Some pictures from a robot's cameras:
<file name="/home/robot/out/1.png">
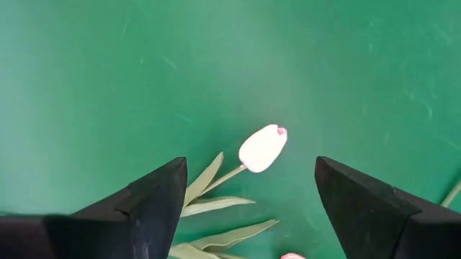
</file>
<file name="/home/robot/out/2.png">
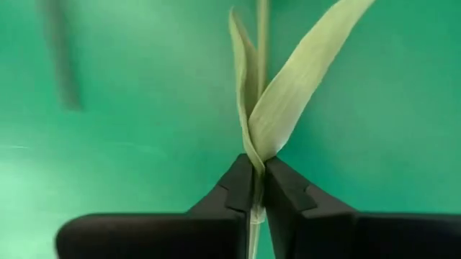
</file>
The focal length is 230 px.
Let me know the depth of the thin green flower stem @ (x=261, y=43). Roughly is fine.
120 mm
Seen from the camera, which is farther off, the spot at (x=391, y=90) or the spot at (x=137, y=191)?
the spot at (x=137, y=191)
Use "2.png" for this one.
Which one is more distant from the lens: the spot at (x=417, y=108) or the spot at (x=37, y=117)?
the spot at (x=37, y=117)
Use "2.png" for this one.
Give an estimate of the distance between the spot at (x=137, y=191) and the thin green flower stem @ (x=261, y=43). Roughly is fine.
110 mm
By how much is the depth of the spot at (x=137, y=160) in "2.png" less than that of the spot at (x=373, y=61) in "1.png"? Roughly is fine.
96 mm
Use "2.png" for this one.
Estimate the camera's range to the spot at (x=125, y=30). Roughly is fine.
143 mm
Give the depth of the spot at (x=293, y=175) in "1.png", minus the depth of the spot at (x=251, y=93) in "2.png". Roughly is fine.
115 mm
